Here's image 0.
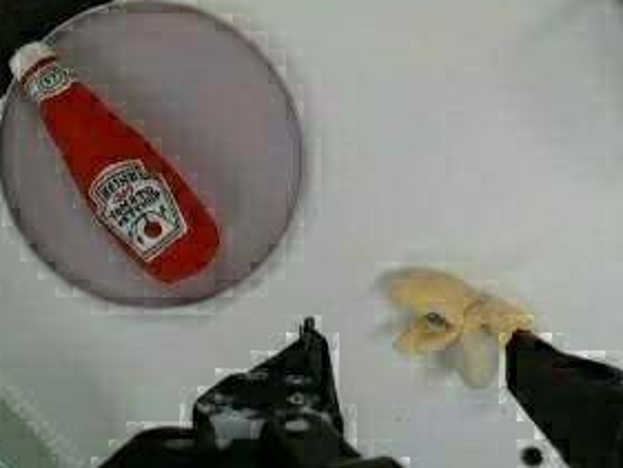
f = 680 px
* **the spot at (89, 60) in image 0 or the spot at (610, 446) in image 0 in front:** spot at (610, 446) in image 0
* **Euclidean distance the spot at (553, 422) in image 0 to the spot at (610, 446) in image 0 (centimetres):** 2.5
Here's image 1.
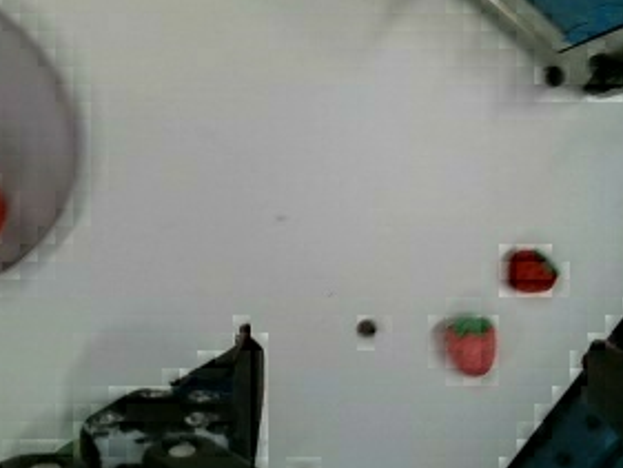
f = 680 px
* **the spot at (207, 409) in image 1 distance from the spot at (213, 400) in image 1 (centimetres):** 0.3
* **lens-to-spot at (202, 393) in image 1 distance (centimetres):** 12.5
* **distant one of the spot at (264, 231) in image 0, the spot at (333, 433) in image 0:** spot at (264, 231) in image 0
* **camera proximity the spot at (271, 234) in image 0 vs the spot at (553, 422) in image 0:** spot at (553, 422) in image 0
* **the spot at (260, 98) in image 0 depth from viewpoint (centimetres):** 57.5
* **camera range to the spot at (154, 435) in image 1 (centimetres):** 10.9
